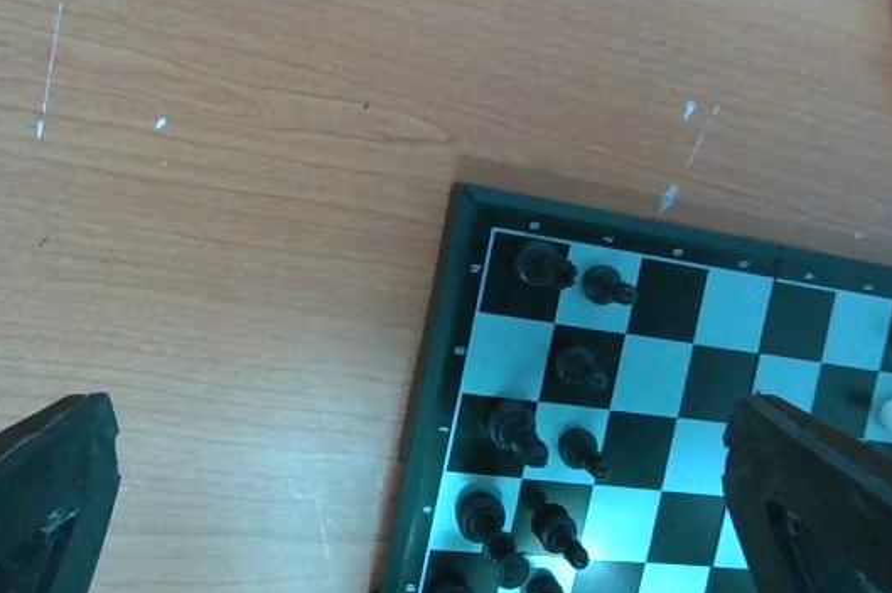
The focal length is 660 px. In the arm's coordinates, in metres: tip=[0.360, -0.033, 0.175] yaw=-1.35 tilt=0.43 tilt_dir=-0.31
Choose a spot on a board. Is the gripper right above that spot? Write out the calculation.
Board: at (736, 317)
Spot straight below the gripper: (326, 263)
Error right in the image ~ 0.167 m
Error up in the image ~ -0.026 m
Image right, in the arm's axes = (cos(yaw), sin(yaw)) = (cos(-1.35), sin(-1.35)) = (0.219, -0.976)
Image up, in the arm's axes = (-sin(yaw), cos(yaw)) = (0.976, 0.219)
Move = error right * image right + error up * image up = 0.167 * (0.219, -0.976) + (-0.026) * (0.976, 0.219) = (0.011, -0.169) m
Target = tip + move = (0.360, -0.033) + (0.011, -0.169) = (0.371, -0.202) m
Distance to move = sqrt(0.011**2 + (-0.169)**2) = 0.169 m
Lined up (within 0.02 m)? 0.169 >= 0.02, so no
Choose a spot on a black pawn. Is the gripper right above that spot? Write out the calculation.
Black pawn: at (579, 448)
Spot straight below the gripper: (326, 263)
Error right in the image ~ 0.095 m
Error up in the image ~ -0.074 m
Image right, in the arm's axes = (cos(yaw), sin(yaw)) = (cos(-1.35), sin(-1.35)) = (0.219, -0.976)
Image up, in the arm's axes = (-sin(yaw), cos(yaw)) = (0.976, 0.219)
Move = error right * image right + error up * image up = 0.095 * (0.219, -0.976) + (-0.074) * (0.976, 0.219) = (-0.051, -0.109) m
Target = tip + move = (0.360, -0.033) + (-0.051, -0.109) = (0.309, -0.142) m
Distance to move = sqrt((-0.051)**2 + (-0.109)**2) = 0.120 m
Lined up (within 0.02 m)? 0.120 >= 0.02, so no
